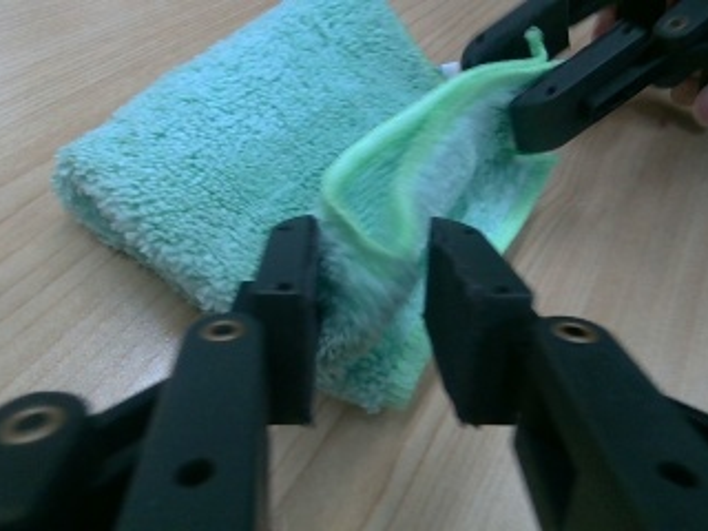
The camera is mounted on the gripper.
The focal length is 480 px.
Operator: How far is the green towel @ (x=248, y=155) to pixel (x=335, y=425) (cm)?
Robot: My estimate is 7.9 cm.
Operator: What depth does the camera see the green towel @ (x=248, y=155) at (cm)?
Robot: Its depth is about 13.9 cm.
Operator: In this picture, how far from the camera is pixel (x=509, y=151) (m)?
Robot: It's 0.164 m away.
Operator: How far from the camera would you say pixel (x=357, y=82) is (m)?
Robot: Maybe 0.163 m.
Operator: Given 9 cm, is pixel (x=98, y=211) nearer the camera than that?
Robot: No
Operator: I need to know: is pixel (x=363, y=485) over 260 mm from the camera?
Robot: No
